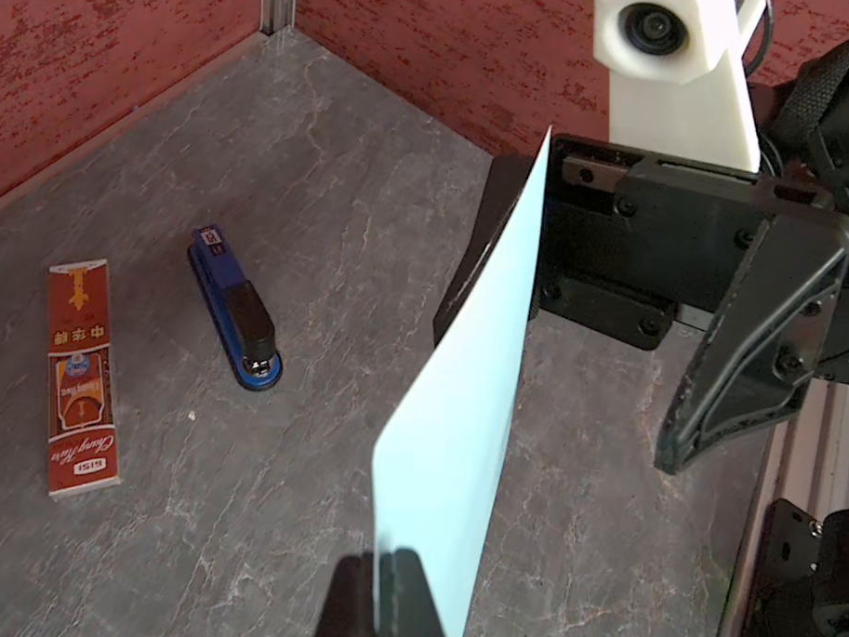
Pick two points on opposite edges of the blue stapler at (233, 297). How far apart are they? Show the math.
True span ≈ 15.2 cm
Edges: (204, 226), (269, 387)
Apparent span = √((269 − 204)² + (387 − 226)²) = 174 px
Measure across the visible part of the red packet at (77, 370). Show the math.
True span ≈ 18.9 cm
Edges: (71, 264), (84, 489)
Apparent span = √((84 − 71)² + (489 − 264)²) = 225 px
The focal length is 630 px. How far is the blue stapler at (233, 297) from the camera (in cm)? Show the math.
Distance = focal length × true span / apparent span = 630 × 15.2 / 174 = 55.0 cm
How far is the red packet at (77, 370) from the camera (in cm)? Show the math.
Distance = focal length × true span / apparent span = 630 × 18.9 / 225 = 52.9 cm
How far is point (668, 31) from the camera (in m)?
0.190
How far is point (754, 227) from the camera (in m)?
0.204
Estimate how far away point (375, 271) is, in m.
0.641
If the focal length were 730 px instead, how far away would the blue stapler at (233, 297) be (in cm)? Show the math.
Distance = focal length × true span / apparent span = 730 × 15.2 / 174 = 63.8 cm
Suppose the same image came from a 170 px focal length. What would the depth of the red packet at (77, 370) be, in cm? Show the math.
Distance = focal length × true span / apparent span = 170 × 18.9 / 225 = 14.3 cm
